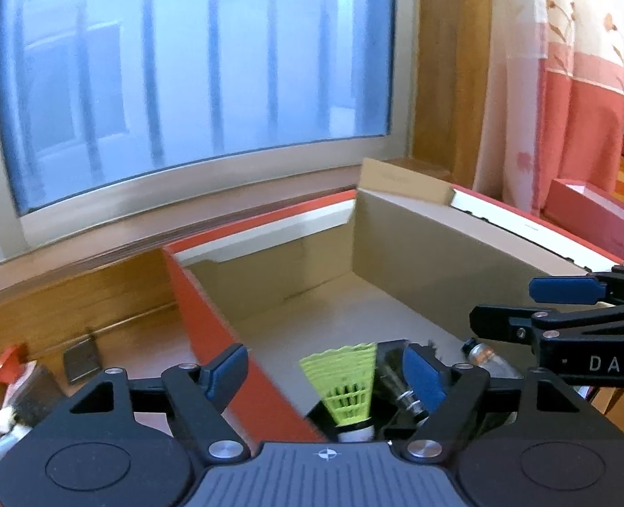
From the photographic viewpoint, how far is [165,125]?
1.419 ft

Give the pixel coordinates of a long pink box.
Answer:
[604,226]

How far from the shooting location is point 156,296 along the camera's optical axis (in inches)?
14.97

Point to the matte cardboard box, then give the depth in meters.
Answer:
(446, 248), 0.331 meters

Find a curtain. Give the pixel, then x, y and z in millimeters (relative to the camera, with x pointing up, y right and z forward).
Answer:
(582, 95), at (374, 609, 523)

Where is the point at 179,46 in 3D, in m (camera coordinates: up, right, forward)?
(0.294, -0.189, 0.388)

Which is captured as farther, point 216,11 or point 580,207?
point 580,207

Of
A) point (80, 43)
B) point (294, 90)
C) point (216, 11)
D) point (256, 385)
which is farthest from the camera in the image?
point (294, 90)

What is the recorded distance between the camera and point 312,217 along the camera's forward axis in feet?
1.253

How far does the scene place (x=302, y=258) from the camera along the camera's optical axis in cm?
40.0

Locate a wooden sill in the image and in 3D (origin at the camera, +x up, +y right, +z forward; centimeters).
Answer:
[72, 285], at (-3.2, -27.3, 31.2)

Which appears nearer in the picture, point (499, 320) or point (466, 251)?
point (499, 320)

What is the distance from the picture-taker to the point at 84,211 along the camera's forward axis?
38.4 cm

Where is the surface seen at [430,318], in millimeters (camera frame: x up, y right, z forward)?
(-76, 138, 374)

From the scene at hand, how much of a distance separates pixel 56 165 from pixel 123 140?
4.12 inches

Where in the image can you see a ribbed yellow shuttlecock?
[346,388]

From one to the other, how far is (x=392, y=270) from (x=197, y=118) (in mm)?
349

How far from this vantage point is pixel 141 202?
16.86 inches

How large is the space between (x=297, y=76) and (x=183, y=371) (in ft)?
1.700

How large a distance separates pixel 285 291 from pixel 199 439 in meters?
0.346

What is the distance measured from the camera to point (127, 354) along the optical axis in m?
0.326

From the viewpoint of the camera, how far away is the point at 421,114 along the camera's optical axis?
60.5 centimetres
